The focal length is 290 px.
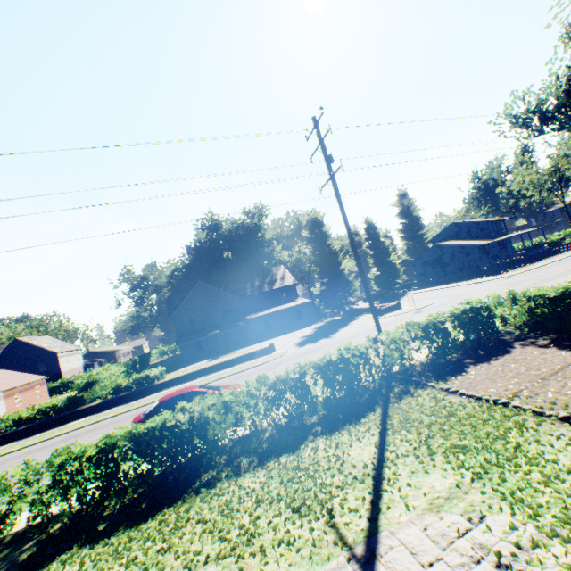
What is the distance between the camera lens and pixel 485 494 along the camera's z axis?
4805mm

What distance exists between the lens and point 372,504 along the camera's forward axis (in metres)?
5.29

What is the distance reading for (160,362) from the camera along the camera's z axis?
53.8 metres

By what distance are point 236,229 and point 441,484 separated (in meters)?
63.1

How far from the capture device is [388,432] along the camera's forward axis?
756cm

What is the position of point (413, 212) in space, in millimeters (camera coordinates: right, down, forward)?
(34614, -19659, 77188)

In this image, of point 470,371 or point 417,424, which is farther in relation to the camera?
point 470,371

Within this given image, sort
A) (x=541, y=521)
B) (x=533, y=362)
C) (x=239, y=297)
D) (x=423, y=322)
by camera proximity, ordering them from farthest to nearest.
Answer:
(x=239, y=297), (x=423, y=322), (x=533, y=362), (x=541, y=521)

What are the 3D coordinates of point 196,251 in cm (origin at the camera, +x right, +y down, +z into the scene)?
(-2041, -790, 6562)

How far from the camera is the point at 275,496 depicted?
631cm

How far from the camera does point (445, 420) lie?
720cm

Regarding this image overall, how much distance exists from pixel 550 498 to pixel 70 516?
36.4 feet

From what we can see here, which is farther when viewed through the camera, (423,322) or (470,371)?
(423,322)

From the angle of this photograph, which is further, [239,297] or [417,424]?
[239,297]

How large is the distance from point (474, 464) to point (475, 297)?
75.4 feet

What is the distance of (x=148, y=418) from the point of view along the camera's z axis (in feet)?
37.6

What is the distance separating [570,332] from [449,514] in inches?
375

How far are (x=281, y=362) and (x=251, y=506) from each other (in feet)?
47.9

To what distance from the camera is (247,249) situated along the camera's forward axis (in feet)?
190

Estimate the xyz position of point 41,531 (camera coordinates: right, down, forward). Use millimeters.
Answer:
(-6460, 6507, 7559)

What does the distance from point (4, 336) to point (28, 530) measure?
8706 cm

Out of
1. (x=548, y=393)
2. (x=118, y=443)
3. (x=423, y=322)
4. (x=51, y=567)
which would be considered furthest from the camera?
(x=423, y=322)

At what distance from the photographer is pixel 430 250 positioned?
163 ft
